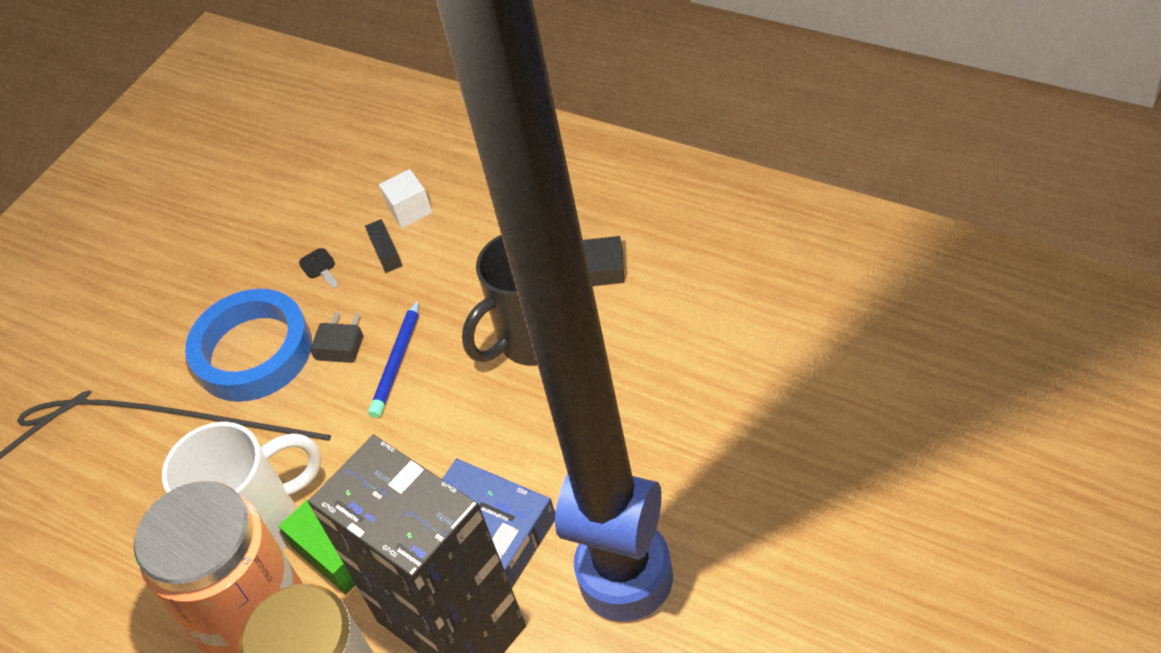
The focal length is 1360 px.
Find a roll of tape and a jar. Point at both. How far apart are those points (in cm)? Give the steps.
Roll of tape: pixel (259, 375), depth ≈ 113.5 cm
Jar: pixel (209, 560), depth ≈ 89.6 cm
Difference in the image plane ≈ 11.6 cm
Depth difference = 113.5 - 89.6 = 23.9 cm
Total distance = √(difference in the image plane² + depth difference²) = √(11.6² + 23.9²) = 26.6 cm
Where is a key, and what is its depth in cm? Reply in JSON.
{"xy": [318, 266], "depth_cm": 123.1}
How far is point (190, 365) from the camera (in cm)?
115.2
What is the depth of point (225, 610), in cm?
92.1
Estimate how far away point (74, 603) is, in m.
1.051
